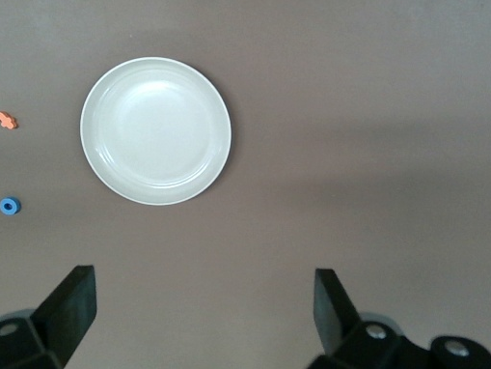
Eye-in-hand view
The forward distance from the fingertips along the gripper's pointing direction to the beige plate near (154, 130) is 356 millimetres.
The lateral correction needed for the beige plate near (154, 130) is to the left.
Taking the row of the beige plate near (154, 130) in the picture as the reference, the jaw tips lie below it.
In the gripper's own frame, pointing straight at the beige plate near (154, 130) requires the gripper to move up.
